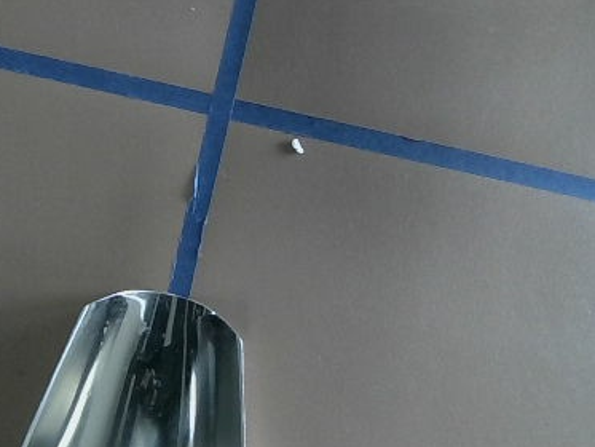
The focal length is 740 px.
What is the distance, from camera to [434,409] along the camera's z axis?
33.8 centimetres

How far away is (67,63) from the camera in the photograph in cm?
33.3

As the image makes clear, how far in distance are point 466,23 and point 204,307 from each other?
0.18 meters

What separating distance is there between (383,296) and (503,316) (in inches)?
2.19

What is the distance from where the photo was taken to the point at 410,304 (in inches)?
13.44

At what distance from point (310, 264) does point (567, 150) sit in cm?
13.0

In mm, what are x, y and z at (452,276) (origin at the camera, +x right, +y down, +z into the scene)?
(70, 25, 345)

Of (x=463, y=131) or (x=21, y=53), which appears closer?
(x=21, y=53)

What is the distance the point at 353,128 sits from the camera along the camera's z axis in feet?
1.14

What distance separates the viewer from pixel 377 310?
1.112ft

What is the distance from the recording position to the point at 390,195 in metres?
0.34

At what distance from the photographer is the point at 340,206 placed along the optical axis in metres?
0.34

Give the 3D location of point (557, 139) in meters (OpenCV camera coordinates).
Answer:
(0.119, -0.038, 0.358)

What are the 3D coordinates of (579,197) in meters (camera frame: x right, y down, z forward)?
(0.129, -0.012, 0.356)

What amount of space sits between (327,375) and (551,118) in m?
0.16

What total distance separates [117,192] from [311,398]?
0.13m

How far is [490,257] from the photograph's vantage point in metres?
0.35

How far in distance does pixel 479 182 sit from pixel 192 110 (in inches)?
5.34

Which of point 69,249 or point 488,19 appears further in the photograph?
point 488,19

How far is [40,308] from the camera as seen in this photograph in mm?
320

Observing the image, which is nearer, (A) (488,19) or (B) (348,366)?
(B) (348,366)
